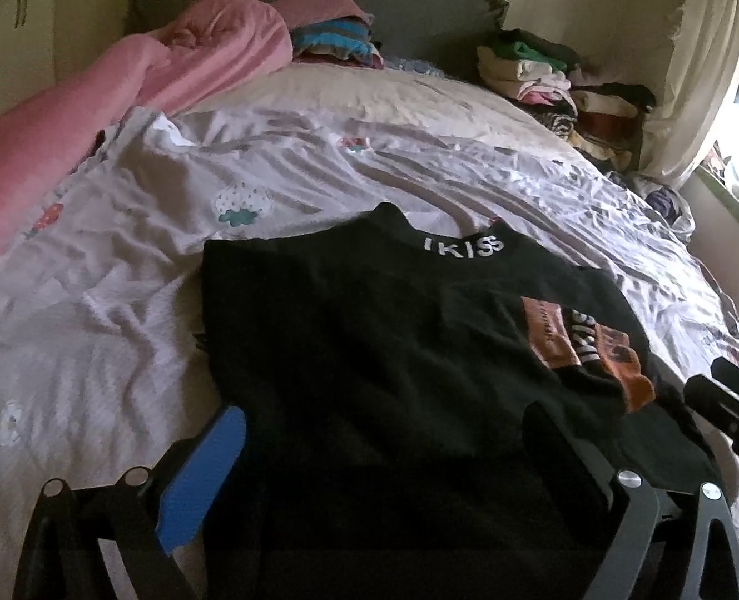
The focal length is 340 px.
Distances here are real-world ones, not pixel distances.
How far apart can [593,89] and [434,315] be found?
6.322 feet

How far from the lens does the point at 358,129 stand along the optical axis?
0.531 metres

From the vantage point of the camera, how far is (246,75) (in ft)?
2.636

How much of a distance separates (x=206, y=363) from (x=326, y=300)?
0.086 metres

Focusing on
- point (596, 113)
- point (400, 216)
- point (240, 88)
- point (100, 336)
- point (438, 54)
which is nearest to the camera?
point (100, 336)

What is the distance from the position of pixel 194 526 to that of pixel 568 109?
1.896m

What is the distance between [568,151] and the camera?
2.835 ft

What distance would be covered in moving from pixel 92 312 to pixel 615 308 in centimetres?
46.0

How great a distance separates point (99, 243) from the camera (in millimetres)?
256

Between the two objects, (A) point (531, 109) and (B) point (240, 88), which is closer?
(B) point (240, 88)

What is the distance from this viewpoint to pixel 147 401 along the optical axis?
0.165m

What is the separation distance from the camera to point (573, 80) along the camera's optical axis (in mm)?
1262

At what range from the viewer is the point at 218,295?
0.203 meters

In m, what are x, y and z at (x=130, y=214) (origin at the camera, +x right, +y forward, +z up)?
(-0.256, 0.294, 0.094)

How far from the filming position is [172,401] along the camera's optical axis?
170mm

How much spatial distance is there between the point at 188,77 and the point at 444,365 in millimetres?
806

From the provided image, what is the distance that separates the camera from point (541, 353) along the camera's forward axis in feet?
0.743

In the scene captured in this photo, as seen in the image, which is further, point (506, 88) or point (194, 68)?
point (506, 88)

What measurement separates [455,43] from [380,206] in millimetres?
1871

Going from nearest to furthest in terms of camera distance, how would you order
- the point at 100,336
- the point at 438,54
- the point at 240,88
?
the point at 100,336 < the point at 240,88 < the point at 438,54

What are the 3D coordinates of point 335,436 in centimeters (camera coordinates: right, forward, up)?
(-1.7, 15.7, -6.6)

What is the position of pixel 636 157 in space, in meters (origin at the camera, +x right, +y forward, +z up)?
(1.507, 1.381, 0.836)
